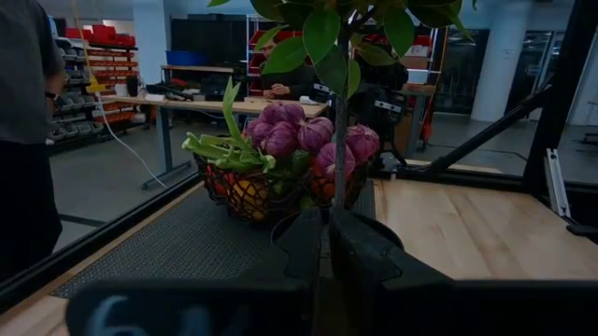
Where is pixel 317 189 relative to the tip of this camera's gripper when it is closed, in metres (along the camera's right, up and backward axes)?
(0.013, -0.008, -0.325)

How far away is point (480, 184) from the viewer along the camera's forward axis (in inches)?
28.21

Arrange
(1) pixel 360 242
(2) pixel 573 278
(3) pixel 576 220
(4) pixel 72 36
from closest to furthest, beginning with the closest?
(1) pixel 360 242
(2) pixel 573 278
(3) pixel 576 220
(4) pixel 72 36

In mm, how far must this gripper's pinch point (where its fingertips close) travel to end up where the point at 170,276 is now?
311

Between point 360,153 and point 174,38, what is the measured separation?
5690mm

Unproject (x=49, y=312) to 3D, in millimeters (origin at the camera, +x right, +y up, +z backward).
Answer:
(-249, -140, -297)

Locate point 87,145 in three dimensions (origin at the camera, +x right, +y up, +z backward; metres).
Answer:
(-2.893, 0.348, -4.054)

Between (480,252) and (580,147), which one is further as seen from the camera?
(580,147)

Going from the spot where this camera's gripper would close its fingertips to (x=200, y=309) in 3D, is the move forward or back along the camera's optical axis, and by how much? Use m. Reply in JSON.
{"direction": "back", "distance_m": 0.075}

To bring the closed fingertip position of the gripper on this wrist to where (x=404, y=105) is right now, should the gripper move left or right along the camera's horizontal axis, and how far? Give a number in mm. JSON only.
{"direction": "right", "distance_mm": 173}

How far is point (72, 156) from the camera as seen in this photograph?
3.561 m

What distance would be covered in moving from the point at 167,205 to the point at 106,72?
4906mm

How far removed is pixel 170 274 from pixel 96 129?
15.669 feet

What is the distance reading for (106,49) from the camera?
4.394 m

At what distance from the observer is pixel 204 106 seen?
2435mm

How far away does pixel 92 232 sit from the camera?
418mm

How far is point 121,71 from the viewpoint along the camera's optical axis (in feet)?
15.241

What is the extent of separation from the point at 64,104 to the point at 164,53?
1843mm

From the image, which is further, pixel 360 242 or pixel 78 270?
pixel 78 270

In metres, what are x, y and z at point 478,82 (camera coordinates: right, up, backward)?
(3.256, 1.617, -5.494)

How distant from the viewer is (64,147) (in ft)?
12.529

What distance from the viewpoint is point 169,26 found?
511.4 centimetres

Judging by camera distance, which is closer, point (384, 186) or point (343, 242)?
point (343, 242)

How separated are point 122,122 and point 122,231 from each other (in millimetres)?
4726

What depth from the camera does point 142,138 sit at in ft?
14.128

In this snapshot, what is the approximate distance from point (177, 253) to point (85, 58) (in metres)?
4.546

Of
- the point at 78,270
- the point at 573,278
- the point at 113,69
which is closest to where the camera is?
the point at 78,270
